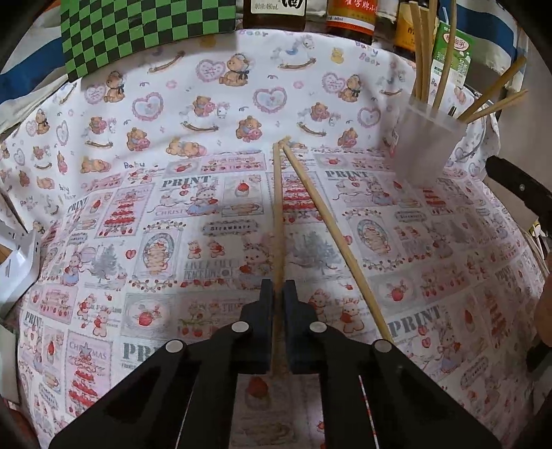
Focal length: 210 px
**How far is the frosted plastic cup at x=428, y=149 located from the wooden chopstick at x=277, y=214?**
0.188 m

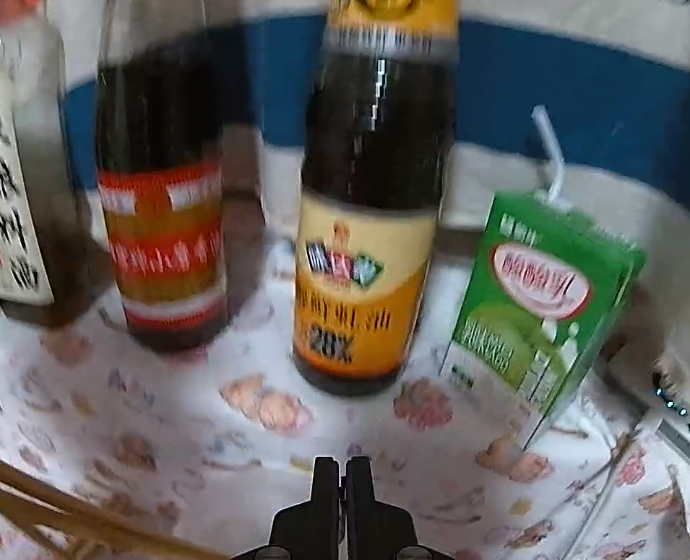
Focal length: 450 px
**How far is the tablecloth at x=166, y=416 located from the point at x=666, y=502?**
0.309 m

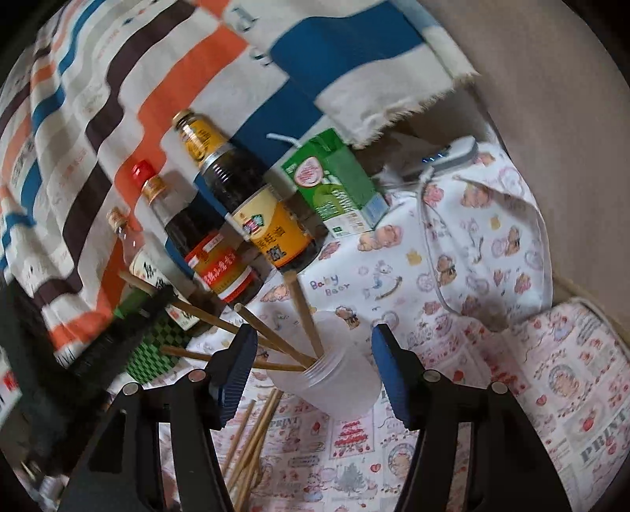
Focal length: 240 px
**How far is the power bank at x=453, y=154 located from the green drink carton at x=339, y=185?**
0.128 m

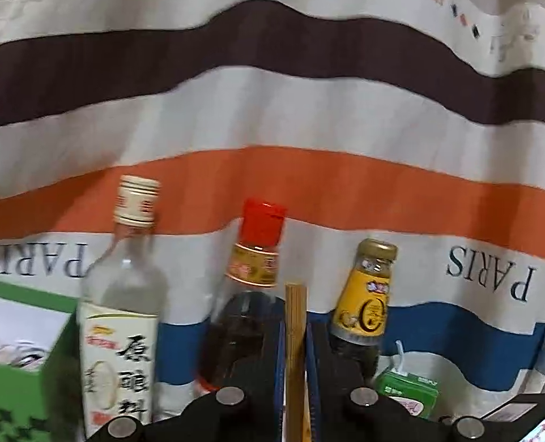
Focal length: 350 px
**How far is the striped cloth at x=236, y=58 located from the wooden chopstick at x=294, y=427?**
0.251 m

